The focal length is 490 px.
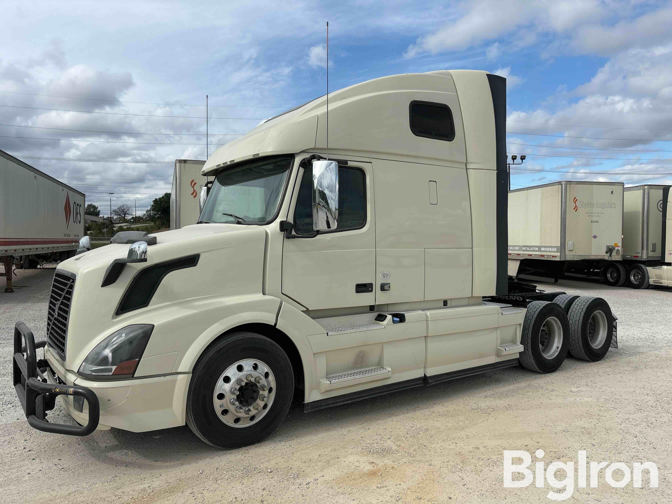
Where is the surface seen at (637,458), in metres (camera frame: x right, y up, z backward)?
(2.43, -1.66, -3.93)

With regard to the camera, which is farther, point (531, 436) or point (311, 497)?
point (531, 436)

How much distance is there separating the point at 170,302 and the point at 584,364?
6.02 meters

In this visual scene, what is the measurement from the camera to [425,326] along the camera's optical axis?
525 cm

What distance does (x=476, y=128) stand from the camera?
5809 millimetres

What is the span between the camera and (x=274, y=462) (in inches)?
153

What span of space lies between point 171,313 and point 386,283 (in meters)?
2.20

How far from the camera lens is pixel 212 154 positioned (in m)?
5.66

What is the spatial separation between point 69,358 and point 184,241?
123cm

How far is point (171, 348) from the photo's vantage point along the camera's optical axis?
376 cm

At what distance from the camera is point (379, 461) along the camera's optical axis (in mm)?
3896

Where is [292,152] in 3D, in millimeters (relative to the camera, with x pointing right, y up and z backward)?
(-403, 917, -4512)

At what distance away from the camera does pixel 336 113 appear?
4.77 meters

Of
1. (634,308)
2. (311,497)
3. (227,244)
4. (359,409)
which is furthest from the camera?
(634,308)

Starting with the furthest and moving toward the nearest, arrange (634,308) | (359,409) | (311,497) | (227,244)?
(634,308) > (359,409) > (227,244) > (311,497)

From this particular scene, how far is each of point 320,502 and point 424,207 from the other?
3192mm

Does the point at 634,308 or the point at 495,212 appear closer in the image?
the point at 495,212

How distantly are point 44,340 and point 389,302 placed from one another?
337 centimetres

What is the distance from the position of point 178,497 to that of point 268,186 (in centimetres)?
266

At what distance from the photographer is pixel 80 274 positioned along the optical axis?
3.78 m

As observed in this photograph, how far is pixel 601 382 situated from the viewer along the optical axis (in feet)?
20.1

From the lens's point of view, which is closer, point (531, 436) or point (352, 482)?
point (352, 482)

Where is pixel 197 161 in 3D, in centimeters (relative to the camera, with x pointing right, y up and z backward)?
(-339, 222, -1198)
